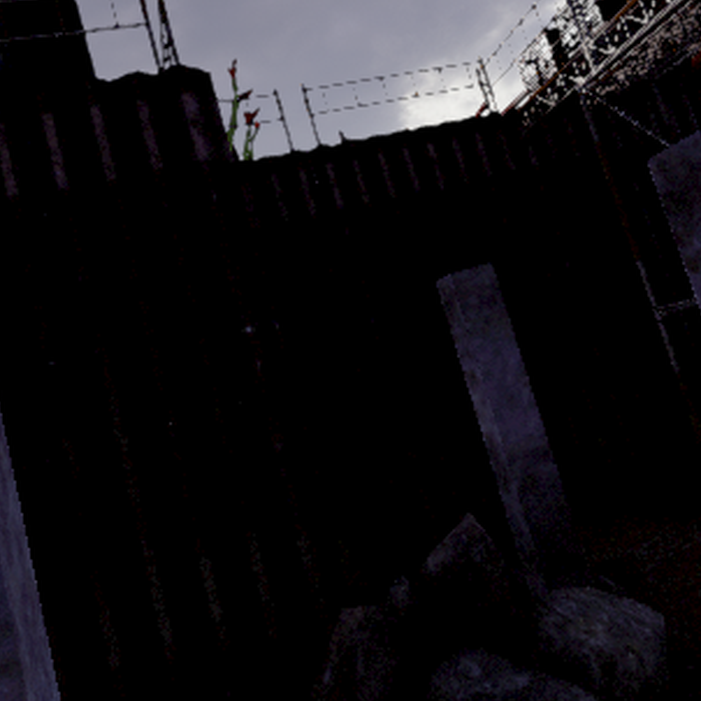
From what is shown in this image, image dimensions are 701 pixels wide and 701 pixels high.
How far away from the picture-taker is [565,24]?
22.5 m

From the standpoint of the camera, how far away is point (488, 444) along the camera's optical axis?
9.83 metres

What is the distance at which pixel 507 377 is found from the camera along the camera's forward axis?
945 cm

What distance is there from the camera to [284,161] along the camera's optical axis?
13019 mm

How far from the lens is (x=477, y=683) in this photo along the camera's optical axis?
5.90m

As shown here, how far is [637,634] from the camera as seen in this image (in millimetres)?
6864

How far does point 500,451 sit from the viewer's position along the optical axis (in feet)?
31.2

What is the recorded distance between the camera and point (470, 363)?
9647 millimetres

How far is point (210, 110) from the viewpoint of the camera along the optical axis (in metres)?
8.83

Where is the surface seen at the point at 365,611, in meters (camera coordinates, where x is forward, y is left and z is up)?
(6.79, -0.18, -2.16)
